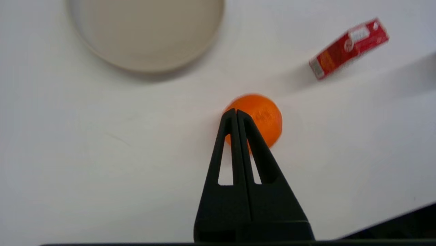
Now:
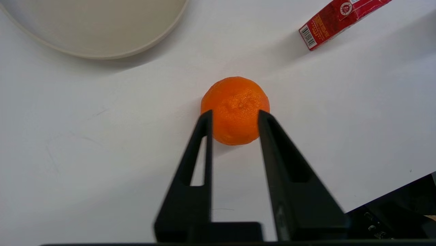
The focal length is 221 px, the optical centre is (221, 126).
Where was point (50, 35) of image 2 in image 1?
[102, 50]
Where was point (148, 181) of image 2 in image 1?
[166, 183]
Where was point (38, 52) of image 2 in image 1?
[89, 63]
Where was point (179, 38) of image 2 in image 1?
[206, 60]
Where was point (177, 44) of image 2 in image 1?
[204, 66]
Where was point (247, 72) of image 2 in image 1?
[262, 94]
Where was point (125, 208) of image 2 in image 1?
[143, 206]
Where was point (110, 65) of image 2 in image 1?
[146, 78]
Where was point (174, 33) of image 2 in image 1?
[202, 56]
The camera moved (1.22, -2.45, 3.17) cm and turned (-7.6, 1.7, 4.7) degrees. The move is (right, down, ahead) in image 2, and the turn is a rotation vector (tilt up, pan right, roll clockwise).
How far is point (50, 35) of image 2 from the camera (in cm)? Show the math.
In image 1: (102, 50)
Lens distortion: small
With the camera's turn undone = (102, 50) rotated by (7.6, -1.7, -4.7) degrees = (79, 25)
Parallax in x = 79 - 50 = 29 px
Pixels from centre = 79 - 221 = -142 px
Depth = (focal length * move right - pixels from centre * move ahead) / parallax = (221 * 1.22 - (-142) * 3.17) / 29 = (269.62 - (-450.14)) / 29 = 719.76 / 29 = 24.8 cm
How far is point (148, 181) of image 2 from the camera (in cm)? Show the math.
In image 1: (166, 183)
Lens distortion: small
With the camera's turn undone = (166, 183) rotated by (7.6, -1.7, -4.7) degrees = (164, 157)
Parallax in y = 157 - 181 = -24 px
Pixels from centre = 157 - 126 = 31 px
Depth = (focal length * move down - pixels from centre * move ahead) / parallax = (221 * (-2.45) - 31 * 3.17) / (-24) = (-541.45 - 98.27) / (-24) = -639.72 / (-24) = 26.7 cm
